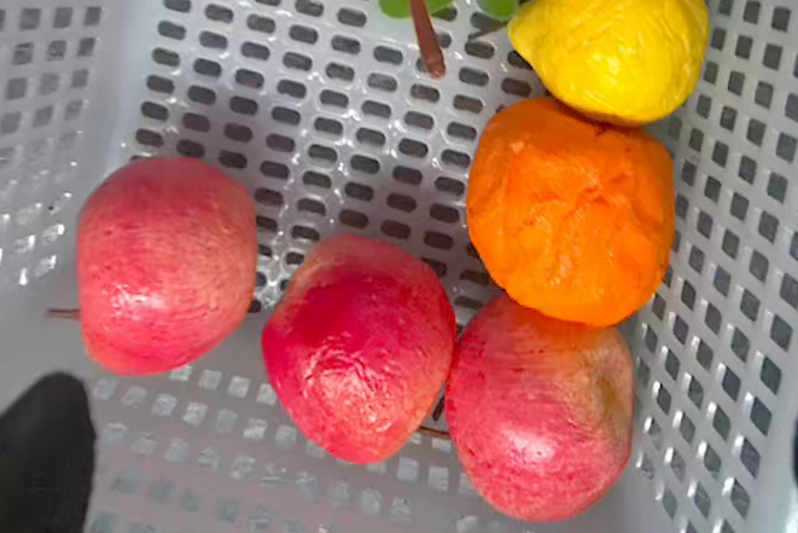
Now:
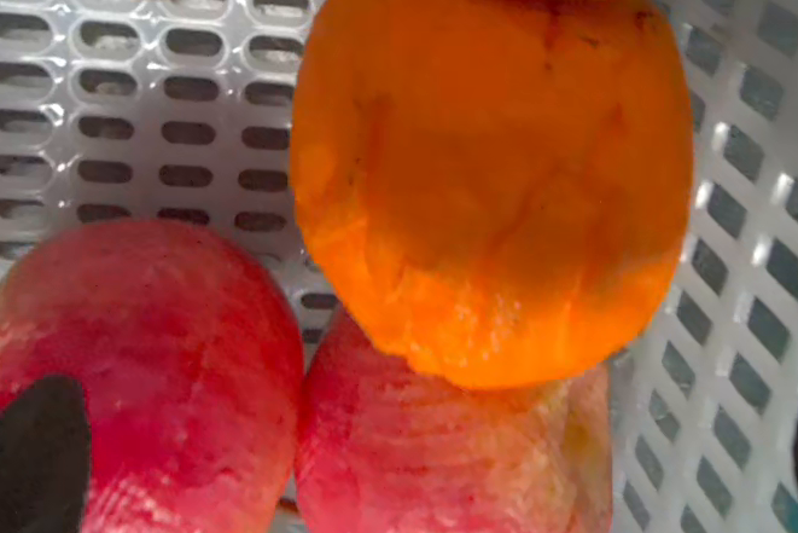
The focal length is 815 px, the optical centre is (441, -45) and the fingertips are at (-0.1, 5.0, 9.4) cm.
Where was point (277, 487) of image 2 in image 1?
[440, 375]
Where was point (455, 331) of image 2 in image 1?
[543, 265]
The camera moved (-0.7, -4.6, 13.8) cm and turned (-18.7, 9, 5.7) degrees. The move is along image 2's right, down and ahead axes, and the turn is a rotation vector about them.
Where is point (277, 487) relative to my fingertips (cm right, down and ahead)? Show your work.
In image 1: (440, 375)
Lens distortion: small
Without the rotation = (440, 375) rotated by (18.7, -9, -5.7) degrees = (342, 84)
Disparity in y = 84 - 487 = -403 px
Pixels from centre = 84 - (-45) = 129 px
Depth = (focal length · move down - pixels from centre · move ahead) / disparity = (815 · (-4.6) - 129 · 13.8) / (-403) = (-3749 - 1780.2) / (-403) = -5529.2 / (-403) = 13.7 cm
Right of the camera ≈ -2.8 cm
Down from the camera ≈ 8.4 cm
Offset = (right, down, depth) - fingertips = (-2.8, 8.4, 13.7) - (-0.1, 5.0, 9.4) = (-2.7, 3.4, 4.3) cm
Between the fingers? no
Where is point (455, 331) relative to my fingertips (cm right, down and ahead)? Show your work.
In image 1: (543, 265)
Lens distortion: small
Without the rotation = (543, 265) rotated by (18.7, -9, -5.7) degrees = (427, -21)
Disparity in y = -21 - 331 = -352 px
Pixels from centre = -21 - (-45) = 24 px
Depth = (focal length · move down - pixels from centre · move ahead) / disparity = (815 · (-4.6) - 24 · 13.8) / (-352) = (-3749 - 331.2) / (-352) = -4080.2 / (-352) = 11.6 cm
Right of the camera ≈ 0.2 cm
Down from the camera ≈ 5.0 cm
Offset = (right, down, depth) - fingertips = (0.2, 5.0, 11.6) - (-0.1, 5.0, 9.4) = (0.3, 0.0, 2.2) cm
Between the fingers? no
